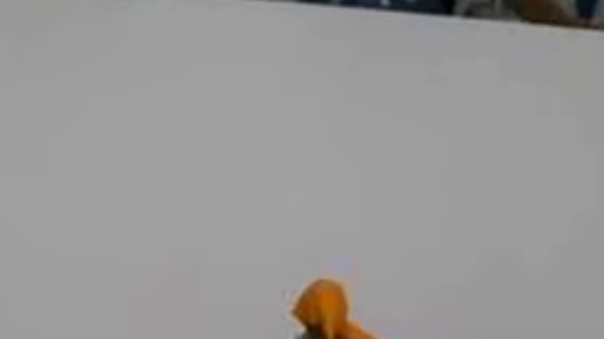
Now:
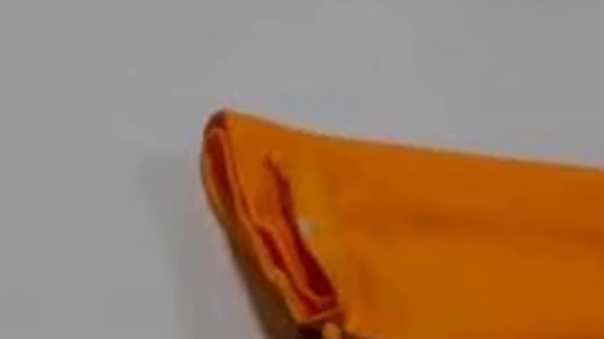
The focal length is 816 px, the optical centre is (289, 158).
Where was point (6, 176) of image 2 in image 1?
out of view
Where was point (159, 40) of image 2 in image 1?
out of view
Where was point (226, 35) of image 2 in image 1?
out of view
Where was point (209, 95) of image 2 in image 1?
out of view
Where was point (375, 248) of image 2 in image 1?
out of view
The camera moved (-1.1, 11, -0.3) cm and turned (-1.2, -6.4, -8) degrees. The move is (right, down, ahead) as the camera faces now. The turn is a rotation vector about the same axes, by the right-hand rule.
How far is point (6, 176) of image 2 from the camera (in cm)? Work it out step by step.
Match in image 1: out of view, so can't triangulate
Estimated depth: about 23.8 cm
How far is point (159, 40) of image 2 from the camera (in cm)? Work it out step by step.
Match in image 1: out of view, so can't triangulate
Estimated depth: about 31.4 cm
